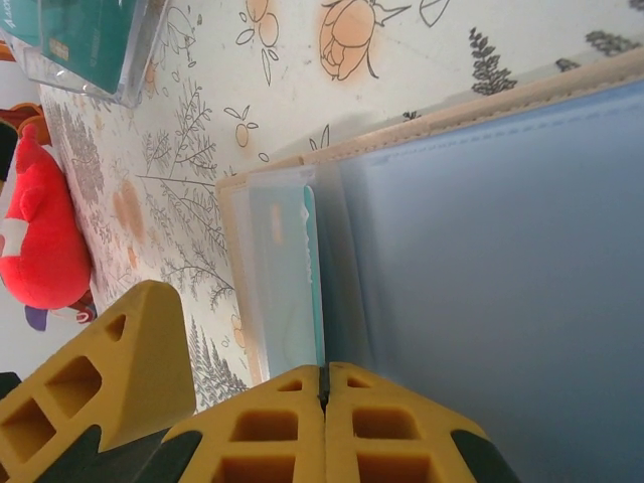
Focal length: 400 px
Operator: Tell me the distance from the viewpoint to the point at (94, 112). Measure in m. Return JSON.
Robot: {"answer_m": 0.302}
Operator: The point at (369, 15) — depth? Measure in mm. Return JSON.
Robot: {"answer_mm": 84}
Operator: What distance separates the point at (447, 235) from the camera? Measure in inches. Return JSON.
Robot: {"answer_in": 3.1}
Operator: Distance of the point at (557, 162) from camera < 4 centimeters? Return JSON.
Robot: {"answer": false}
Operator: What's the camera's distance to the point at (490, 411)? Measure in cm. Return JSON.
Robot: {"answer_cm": 8.3}
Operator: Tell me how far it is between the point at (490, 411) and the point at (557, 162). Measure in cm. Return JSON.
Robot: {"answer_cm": 5.3}
